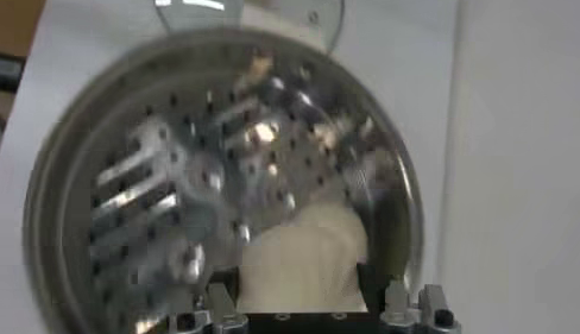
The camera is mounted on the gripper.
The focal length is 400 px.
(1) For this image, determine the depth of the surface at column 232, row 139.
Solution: 36.7 centimetres
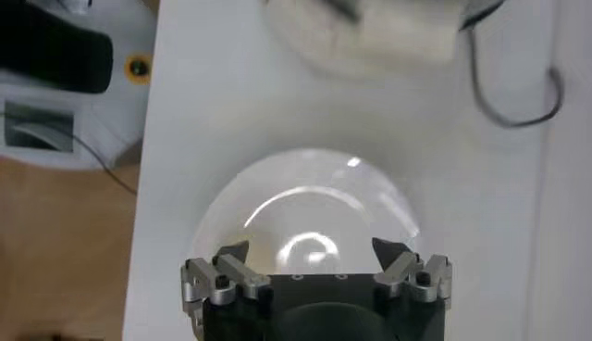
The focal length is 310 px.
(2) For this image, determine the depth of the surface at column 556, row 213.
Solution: 49.8 centimetres
